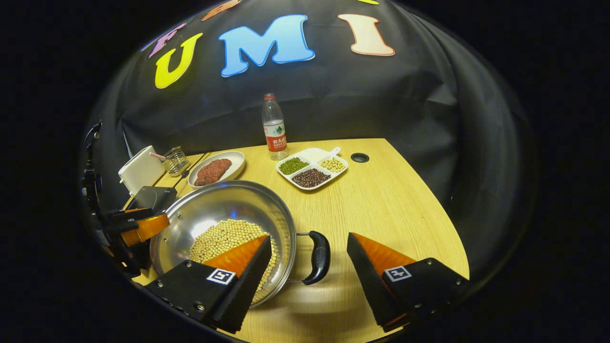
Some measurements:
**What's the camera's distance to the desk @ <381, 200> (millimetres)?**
277

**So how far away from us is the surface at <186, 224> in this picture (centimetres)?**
22.6

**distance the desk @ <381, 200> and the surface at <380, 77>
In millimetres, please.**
451

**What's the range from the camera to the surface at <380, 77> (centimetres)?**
36.9

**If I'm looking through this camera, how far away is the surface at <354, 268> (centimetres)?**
17.3

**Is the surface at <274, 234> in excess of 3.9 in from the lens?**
Yes.

